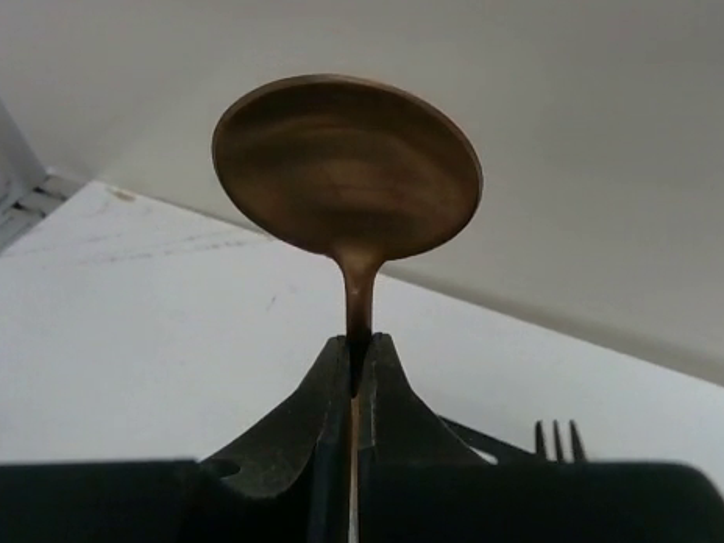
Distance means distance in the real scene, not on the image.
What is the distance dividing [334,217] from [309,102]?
0.024 meters

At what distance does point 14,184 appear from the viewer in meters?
0.789

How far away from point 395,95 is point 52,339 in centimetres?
50.2

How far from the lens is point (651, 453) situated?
0.395 meters

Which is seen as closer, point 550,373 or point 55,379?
point 550,373

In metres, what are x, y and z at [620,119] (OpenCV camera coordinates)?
(0.143, -0.084, 0.336)

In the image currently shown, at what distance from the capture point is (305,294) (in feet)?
1.739

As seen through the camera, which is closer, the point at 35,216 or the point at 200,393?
the point at 200,393

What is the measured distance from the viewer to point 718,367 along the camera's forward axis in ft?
1.399

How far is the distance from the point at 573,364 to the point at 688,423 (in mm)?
85

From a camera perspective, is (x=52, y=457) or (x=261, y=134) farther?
(x=52, y=457)

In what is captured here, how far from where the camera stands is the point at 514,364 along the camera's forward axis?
454 millimetres

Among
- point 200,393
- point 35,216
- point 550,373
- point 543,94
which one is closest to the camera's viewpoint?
point 543,94

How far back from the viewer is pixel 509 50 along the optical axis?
1.116 ft

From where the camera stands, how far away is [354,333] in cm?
14.2

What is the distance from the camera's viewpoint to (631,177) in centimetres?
35.7

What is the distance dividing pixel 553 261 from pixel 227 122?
13.94 inches

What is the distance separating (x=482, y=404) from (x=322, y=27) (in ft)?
0.908

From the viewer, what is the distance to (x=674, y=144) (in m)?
0.330

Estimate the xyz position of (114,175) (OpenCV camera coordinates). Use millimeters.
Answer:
(-259, -101, 655)

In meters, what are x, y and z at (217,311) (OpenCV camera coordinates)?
(-0.123, 0.034, 0.530)

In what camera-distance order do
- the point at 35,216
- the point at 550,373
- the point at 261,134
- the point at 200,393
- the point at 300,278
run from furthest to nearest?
the point at 35,216
the point at 300,278
the point at 200,393
the point at 550,373
the point at 261,134

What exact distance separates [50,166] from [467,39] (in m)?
0.557
